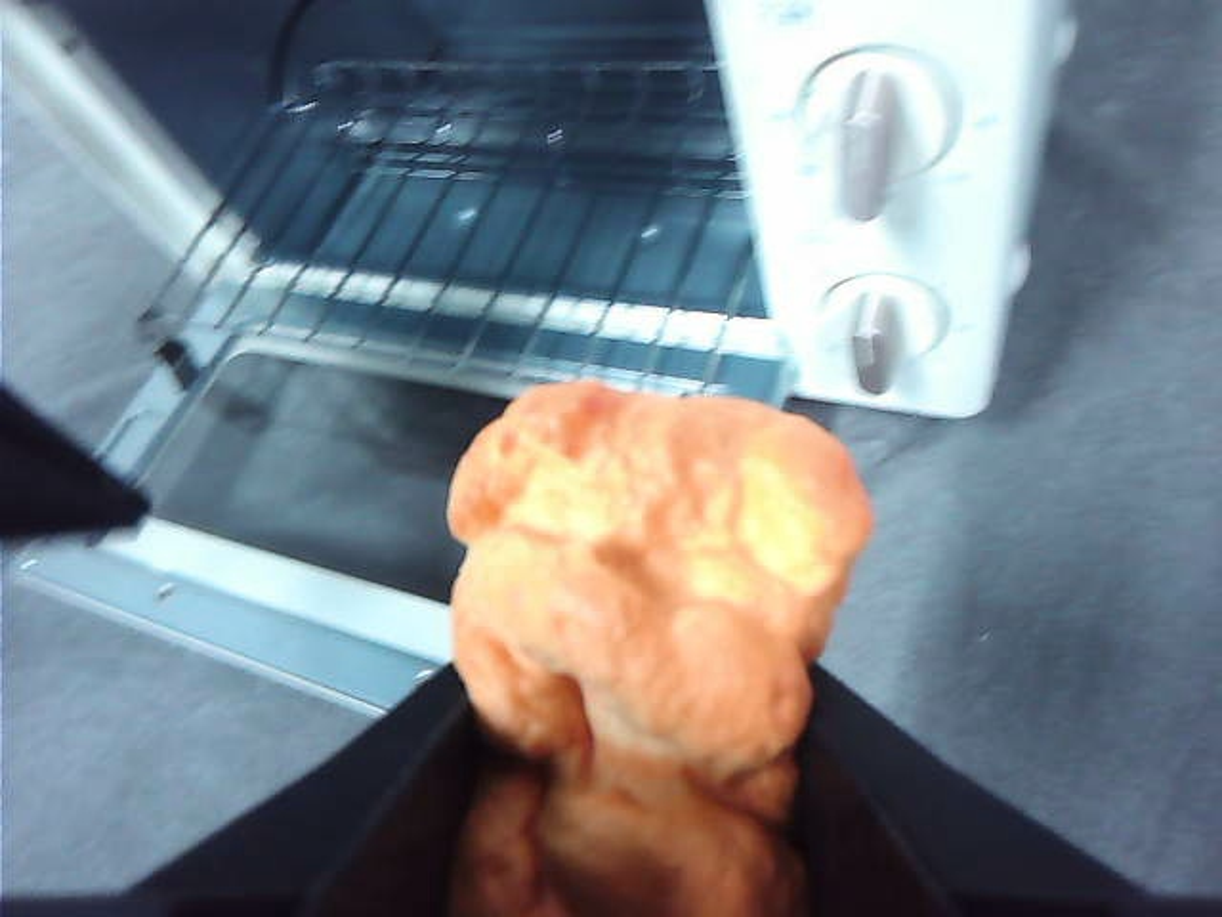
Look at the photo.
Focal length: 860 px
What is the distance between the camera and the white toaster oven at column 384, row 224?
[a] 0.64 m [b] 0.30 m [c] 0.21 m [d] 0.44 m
d
